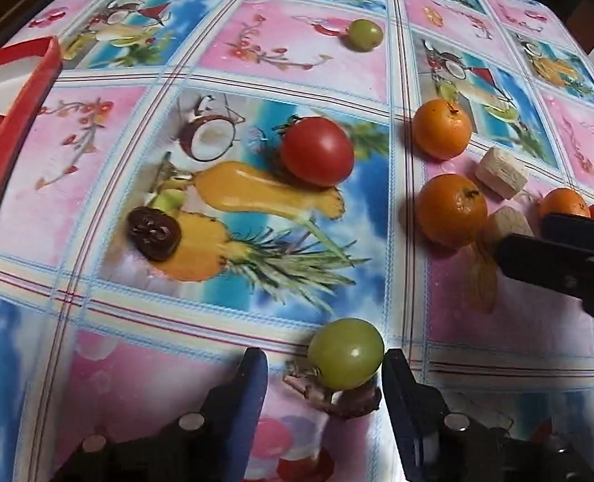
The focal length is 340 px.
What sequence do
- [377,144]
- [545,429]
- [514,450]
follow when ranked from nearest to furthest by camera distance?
[514,450], [545,429], [377,144]

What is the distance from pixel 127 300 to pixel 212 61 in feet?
0.534

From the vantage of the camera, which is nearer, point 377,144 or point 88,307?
point 88,307

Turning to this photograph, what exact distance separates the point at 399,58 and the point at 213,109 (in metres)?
0.152

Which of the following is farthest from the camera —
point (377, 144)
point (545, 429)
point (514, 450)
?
point (377, 144)

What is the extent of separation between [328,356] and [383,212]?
0.268 ft

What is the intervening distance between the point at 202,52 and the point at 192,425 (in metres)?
0.226

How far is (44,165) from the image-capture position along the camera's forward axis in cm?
15.5

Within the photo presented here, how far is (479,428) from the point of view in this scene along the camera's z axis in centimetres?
6.5

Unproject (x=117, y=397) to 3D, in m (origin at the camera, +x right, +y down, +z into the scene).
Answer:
(-0.073, 0.060, 0.112)

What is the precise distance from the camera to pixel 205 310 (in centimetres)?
13.3

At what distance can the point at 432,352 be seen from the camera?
135 mm

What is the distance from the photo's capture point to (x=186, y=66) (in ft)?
0.651

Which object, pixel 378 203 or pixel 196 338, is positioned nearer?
pixel 196 338

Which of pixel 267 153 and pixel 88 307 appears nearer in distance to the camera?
pixel 88 307

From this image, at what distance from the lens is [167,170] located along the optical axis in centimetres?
16.0

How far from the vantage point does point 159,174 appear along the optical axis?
0.520ft

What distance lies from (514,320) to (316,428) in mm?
113

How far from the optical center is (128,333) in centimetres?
12.4

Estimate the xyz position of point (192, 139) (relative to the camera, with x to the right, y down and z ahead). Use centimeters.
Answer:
(-5.6, -5.4, 17.1)

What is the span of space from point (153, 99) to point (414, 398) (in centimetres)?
20.2

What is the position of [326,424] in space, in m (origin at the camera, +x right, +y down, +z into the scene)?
(0.011, 0.070, 0.117)

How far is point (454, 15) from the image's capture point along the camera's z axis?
0.308 m
